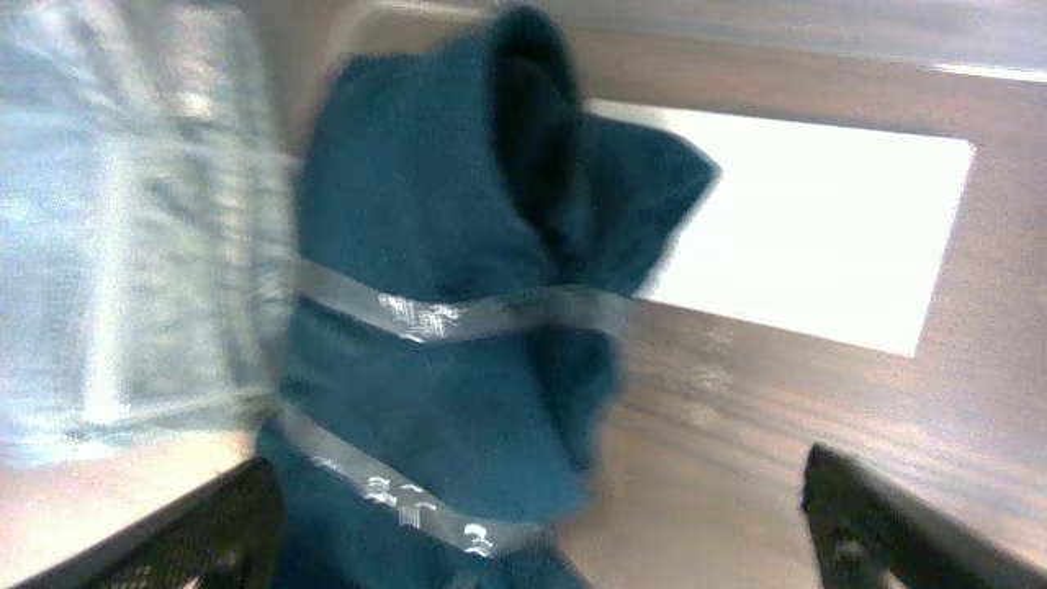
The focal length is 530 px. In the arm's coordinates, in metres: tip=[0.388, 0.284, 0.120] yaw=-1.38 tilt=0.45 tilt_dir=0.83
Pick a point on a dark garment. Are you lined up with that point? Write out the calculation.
Dark garment: pixel (485, 193)
Where the gripper would land: (579, 396)
Error right in the image ≈ -0.020 m
Error up in the image ≈ 0.057 m
Image right, in the arm's axes = (cos(yaw), sin(yaw)) = (cos(-1.38), sin(-1.38)) = (0.190, -0.982)
Image up, in the arm's axes = (-sin(yaw), cos(yaw)) = (0.982, 0.190)
Move = error right · image right + error up · image up = -0.020 · (0.190, -0.982) + 0.057 · (0.982, 0.190) = (0.052, 0.030) m
Target = tip + move = (0.388, 0.284) + (0.052, 0.030) = (0.440, 0.314) m
Length of the move = √(0.052² + 0.030²) = 0.060 m
Lined up (within 0.02 m)? 0.060 ≥ 0.02, so no
